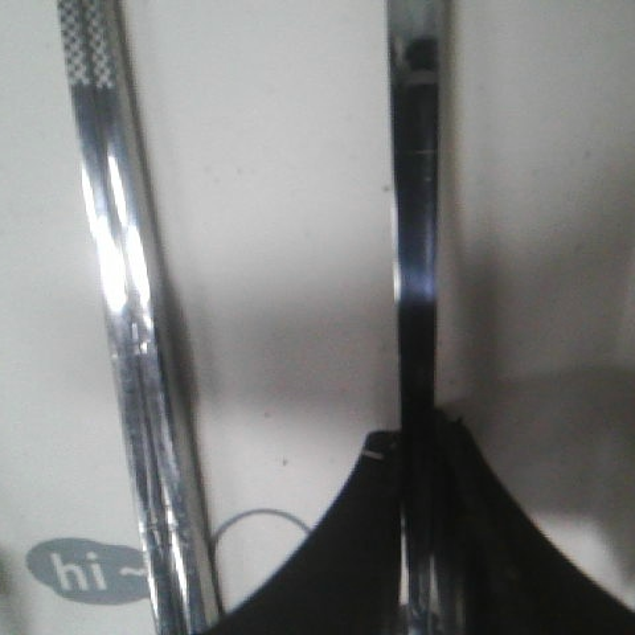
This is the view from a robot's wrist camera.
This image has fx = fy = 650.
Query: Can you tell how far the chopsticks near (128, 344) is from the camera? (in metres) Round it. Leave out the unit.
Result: 0.13
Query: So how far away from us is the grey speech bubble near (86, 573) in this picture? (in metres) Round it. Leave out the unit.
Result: 0.15
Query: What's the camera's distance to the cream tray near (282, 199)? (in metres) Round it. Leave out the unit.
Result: 0.11
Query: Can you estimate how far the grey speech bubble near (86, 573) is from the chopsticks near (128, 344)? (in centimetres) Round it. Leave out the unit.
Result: 6
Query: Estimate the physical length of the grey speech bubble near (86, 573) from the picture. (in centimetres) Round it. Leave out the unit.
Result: 3
